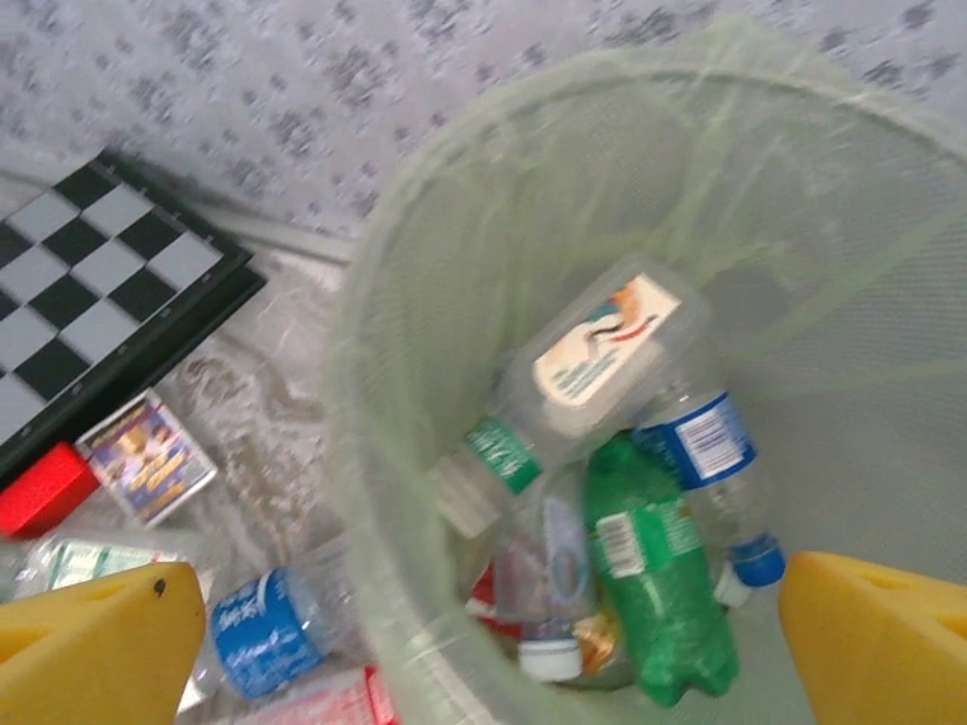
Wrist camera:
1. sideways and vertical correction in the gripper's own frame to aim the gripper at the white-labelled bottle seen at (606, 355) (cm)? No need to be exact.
Right 6 centimetres / down 4 centimetres
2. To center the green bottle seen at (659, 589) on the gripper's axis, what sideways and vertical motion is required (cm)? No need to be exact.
Right 9 centimetres / down 16 centimetres
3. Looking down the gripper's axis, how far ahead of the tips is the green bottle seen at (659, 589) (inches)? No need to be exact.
Around 6 inches
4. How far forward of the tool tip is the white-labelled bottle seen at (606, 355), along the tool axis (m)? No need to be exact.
Around 0.19 metres
